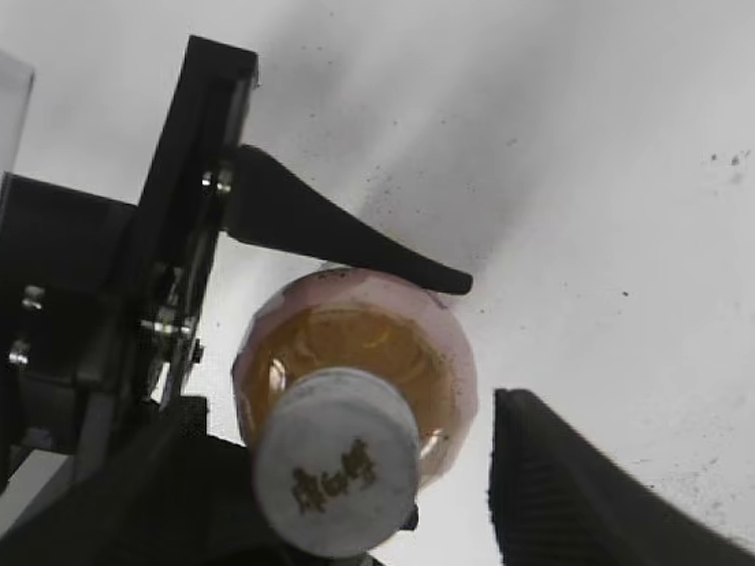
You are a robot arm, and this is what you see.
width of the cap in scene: 2.7 centimeters.
